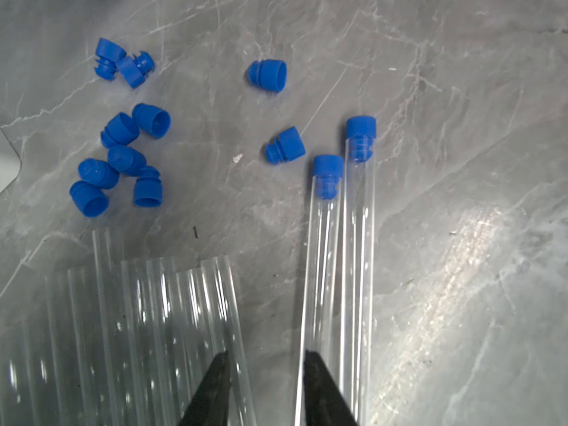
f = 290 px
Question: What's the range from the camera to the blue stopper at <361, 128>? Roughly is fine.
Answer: 15 centimetres

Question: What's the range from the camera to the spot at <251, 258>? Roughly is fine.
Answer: 16 centimetres

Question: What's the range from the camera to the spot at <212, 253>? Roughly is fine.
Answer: 17 centimetres

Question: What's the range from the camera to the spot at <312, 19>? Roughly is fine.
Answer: 17 centimetres

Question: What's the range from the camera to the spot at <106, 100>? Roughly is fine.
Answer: 18 centimetres

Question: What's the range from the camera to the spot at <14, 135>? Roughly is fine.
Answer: 19 centimetres

